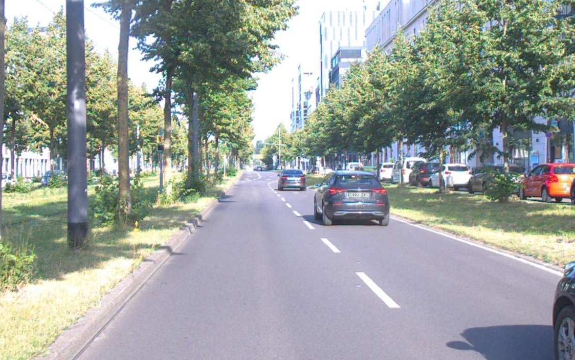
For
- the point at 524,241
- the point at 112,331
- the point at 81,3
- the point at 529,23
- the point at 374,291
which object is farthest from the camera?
the point at 529,23

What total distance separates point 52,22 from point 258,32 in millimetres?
35438

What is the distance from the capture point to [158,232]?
663 inches

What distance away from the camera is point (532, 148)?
6489cm

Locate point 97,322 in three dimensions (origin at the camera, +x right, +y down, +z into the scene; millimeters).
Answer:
(-1717, 1226, 7430)

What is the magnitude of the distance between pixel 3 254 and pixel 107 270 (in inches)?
86.7

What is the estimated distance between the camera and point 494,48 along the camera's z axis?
2872 cm

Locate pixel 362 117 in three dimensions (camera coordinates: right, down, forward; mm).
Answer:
(4493, -3594, 49699)

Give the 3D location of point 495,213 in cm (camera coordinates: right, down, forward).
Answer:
(608, 92, 2435)

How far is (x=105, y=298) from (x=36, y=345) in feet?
7.75

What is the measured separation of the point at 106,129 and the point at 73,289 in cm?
6908

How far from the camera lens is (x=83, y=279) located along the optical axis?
10008mm

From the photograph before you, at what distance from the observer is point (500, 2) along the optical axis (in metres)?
28.4

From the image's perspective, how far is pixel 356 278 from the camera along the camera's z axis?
1144 centimetres

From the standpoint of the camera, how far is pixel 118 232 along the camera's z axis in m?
17.5

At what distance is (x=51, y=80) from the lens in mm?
47037

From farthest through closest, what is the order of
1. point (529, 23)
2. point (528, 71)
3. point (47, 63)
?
point (47, 63) → point (528, 71) → point (529, 23)

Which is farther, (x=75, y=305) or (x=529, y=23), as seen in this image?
(x=529, y=23)

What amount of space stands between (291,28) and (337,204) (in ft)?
30.6

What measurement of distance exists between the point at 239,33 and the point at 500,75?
9892mm

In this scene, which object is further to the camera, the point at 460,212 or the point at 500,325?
the point at 460,212

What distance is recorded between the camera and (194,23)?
90.2 feet

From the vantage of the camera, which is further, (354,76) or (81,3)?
(354,76)
